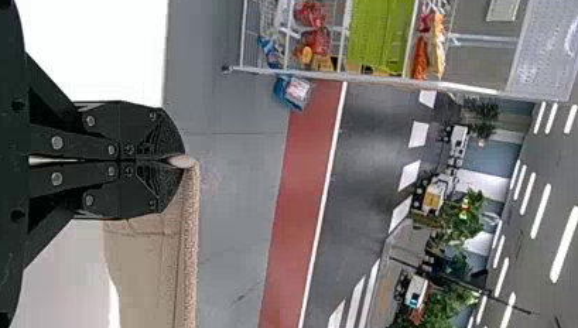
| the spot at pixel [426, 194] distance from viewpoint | 8.0 m. |
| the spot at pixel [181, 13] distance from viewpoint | 1.4 m. |
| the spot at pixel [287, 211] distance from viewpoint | 2.6 m. |
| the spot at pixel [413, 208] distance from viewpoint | 8.1 m. |
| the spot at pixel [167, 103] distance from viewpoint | 1.4 m. |
